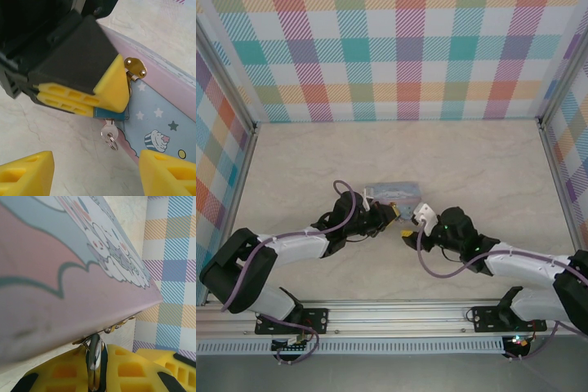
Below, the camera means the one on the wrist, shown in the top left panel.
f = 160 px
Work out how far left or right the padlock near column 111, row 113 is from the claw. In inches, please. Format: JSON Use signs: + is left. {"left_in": -0.5}
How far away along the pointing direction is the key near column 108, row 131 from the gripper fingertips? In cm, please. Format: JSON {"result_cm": 2.9}
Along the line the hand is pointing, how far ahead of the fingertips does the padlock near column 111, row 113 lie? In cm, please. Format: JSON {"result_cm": 3.6}
